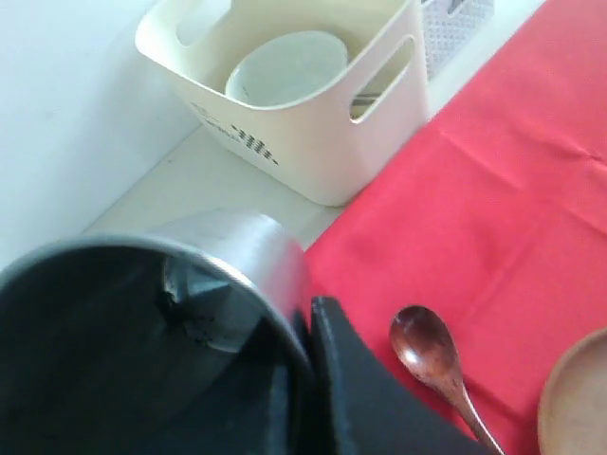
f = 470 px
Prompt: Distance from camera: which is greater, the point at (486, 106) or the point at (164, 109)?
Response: the point at (164, 109)

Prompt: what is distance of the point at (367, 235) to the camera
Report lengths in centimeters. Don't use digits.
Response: thirty-nine centimetres

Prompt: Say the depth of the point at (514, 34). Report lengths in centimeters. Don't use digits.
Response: forty-six centimetres

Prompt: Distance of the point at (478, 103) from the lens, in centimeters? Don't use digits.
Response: forty-three centimetres

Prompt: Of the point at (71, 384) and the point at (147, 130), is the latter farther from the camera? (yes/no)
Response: yes

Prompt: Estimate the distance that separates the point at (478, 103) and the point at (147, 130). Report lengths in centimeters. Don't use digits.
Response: thirty-five centimetres

